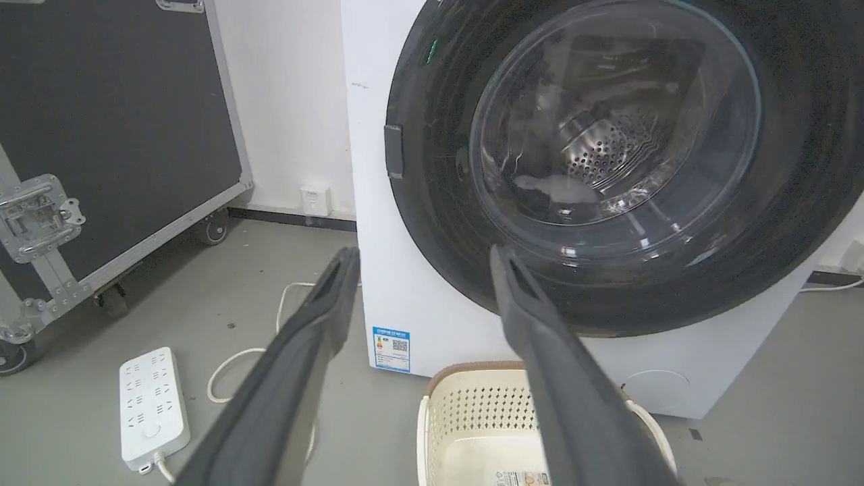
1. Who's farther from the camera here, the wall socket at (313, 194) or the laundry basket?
The wall socket is more distant.
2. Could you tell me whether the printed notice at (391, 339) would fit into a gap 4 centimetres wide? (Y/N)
N
